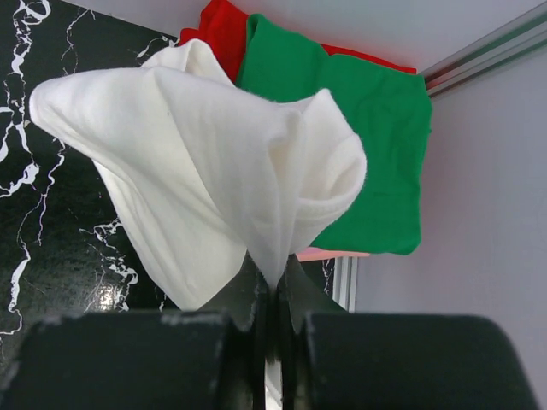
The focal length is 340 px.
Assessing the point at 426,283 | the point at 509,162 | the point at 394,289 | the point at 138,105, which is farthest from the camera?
the point at 394,289

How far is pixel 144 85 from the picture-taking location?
15.5cm

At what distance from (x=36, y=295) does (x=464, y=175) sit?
456 millimetres

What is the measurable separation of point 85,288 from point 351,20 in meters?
0.379

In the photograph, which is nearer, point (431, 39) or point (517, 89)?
point (517, 89)

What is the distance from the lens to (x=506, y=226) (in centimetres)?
32.3

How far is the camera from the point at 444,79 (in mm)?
394

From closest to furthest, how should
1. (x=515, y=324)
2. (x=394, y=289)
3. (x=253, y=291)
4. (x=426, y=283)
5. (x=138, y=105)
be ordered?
(x=253, y=291)
(x=138, y=105)
(x=515, y=324)
(x=426, y=283)
(x=394, y=289)

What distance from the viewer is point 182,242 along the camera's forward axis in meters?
0.171

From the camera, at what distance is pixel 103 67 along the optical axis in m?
0.354

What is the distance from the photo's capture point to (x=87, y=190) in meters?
0.339

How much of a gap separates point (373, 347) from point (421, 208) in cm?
42.4

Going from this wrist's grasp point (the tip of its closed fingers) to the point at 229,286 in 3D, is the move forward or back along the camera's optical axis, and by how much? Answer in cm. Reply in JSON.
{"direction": "back", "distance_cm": 5.3}

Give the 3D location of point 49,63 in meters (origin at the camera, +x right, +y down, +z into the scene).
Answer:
(-0.229, -0.147, 0.334)

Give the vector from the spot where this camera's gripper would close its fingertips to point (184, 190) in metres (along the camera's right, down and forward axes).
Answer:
(-0.042, -0.028, 0.010)

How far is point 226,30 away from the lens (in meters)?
0.309

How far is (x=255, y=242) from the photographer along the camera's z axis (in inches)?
4.75

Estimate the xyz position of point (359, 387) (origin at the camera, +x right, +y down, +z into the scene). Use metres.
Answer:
(0.007, 0.016, 0.030)

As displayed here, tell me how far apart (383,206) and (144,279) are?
0.257 metres

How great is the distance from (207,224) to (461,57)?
1.188ft

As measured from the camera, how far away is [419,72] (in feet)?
1.366

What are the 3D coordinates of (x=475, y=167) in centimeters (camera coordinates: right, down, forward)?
(21.5, -4.4, 35.9)

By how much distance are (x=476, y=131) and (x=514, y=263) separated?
146 millimetres

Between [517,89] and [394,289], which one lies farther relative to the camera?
[394,289]

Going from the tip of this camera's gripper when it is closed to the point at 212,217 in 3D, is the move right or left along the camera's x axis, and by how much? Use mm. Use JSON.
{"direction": "left", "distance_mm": 28}

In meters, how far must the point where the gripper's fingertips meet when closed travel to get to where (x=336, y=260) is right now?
0.326

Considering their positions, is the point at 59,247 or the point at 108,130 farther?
the point at 59,247
